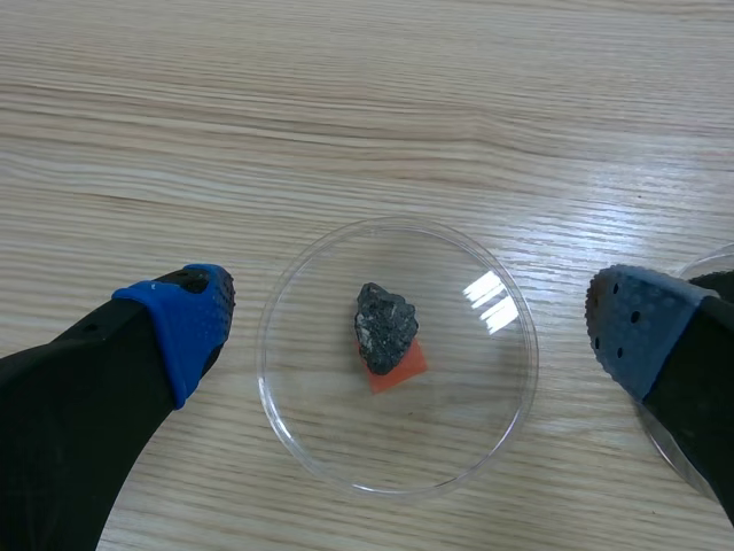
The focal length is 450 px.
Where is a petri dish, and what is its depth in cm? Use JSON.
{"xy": [411, 441], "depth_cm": 15.3}
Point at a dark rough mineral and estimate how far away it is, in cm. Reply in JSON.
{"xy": [385, 326], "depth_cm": 15.1}
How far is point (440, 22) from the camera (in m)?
0.198
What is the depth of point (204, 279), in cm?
10.2
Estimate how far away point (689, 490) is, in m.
0.145
